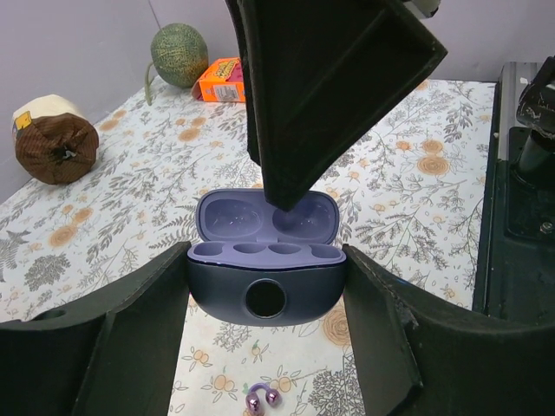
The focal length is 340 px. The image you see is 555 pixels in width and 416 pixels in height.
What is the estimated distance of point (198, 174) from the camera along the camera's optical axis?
1.739 ft

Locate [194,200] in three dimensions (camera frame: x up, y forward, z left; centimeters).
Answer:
(1.5, 49.1, 11.0)

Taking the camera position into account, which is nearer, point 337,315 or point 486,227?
point 337,315

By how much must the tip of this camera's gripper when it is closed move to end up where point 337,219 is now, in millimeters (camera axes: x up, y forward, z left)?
(14, 1, -31)

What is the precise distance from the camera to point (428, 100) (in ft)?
1.832

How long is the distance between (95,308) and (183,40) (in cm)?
69.3

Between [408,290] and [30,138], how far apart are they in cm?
58.6

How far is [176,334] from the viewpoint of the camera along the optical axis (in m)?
0.120

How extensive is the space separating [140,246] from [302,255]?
1.208 feet

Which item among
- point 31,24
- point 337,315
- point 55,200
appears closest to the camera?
point 337,315

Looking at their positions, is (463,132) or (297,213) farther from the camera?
(463,132)

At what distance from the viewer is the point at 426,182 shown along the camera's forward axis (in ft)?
1.440

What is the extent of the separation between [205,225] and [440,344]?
10.7 centimetres

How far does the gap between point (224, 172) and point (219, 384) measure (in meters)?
0.305

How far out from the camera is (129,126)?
67.1cm

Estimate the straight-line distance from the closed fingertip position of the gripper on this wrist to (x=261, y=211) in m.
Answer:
0.018

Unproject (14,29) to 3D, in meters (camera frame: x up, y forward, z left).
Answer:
(0.306, 0.566, 0.431)

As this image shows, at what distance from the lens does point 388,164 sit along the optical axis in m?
0.473

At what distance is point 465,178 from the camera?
43.2 centimetres

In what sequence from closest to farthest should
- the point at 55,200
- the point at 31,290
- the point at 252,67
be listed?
the point at 252,67 < the point at 31,290 < the point at 55,200

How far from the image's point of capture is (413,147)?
0.487m

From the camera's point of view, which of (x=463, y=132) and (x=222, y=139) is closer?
(x=463, y=132)

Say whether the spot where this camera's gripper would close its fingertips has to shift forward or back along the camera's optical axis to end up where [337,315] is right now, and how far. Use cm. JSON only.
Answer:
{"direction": "forward", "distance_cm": 19.0}

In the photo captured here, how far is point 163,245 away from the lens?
17.44 inches

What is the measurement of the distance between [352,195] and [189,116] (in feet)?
1.231

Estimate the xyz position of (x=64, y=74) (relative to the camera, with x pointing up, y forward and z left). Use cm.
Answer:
(26.5, 65.0, 39.9)

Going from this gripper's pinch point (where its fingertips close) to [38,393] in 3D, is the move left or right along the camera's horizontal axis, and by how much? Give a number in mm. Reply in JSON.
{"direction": "left", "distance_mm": 37}
